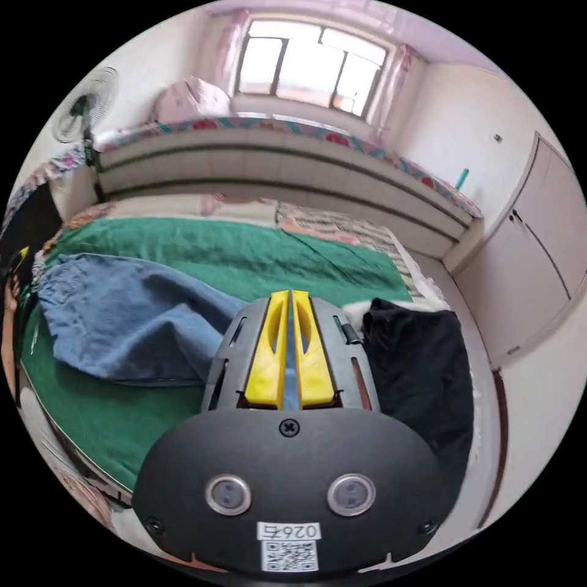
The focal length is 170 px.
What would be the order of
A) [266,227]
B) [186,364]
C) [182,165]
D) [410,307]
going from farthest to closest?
[182,165], [266,227], [410,307], [186,364]

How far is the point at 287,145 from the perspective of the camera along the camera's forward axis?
0.964m

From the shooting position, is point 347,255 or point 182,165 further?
point 182,165

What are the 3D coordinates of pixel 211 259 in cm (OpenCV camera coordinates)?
(-26.5, -11.9, 49.9)

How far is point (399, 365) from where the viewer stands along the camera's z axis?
1.108 ft

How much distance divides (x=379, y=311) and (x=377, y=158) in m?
1.414

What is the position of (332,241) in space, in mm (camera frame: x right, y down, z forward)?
(147, -225, 658)

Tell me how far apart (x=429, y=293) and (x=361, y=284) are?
1.075 feet

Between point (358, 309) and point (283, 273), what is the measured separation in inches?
9.81

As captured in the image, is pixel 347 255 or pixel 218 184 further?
pixel 218 184

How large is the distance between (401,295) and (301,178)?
117.9 cm

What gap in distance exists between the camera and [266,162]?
1.059 m

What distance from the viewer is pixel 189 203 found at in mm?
679

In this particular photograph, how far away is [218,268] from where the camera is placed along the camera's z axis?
0.490 meters

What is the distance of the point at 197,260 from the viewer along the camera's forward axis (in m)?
0.489

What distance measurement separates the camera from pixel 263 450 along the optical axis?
0.038 metres

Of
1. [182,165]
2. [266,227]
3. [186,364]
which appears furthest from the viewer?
[182,165]

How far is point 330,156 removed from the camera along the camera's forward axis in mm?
1041

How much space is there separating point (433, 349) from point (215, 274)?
0.635 m

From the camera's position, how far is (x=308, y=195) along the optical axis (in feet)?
4.297

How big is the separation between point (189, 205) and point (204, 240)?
353 millimetres

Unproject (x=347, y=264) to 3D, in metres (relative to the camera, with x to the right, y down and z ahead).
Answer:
(0.187, -0.118, 0.594)
